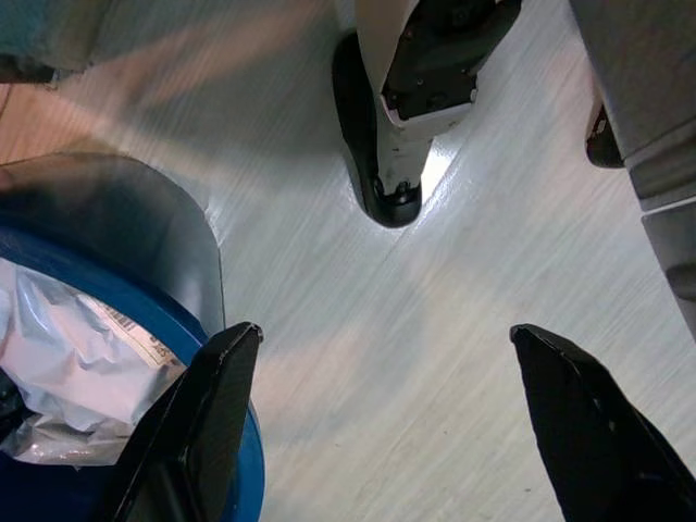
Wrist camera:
Query: The point at [225, 102] — depth? [centimeters]
Result: From the look of it, the point at [225, 102] is 45.3 cm from the camera.
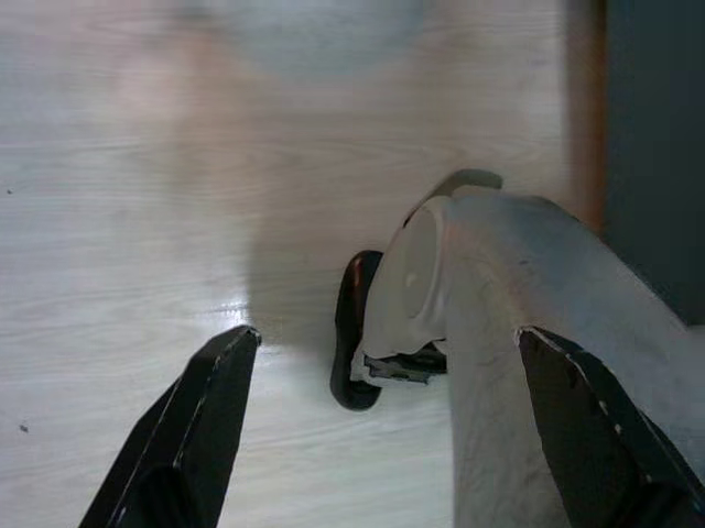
Query: The pale wood floor seen at [133, 166] — depth? [centimeters]
Result: From the look of it, the pale wood floor seen at [133, 166] is 47.9 cm from the camera.
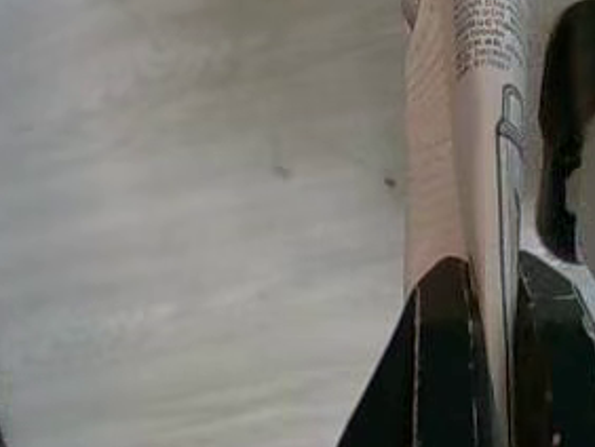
Query: The printed wrapper seen at [471, 51] — depth? [centimeters]
Result: From the look of it, the printed wrapper seen at [471, 51] is 11.7 cm from the camera.
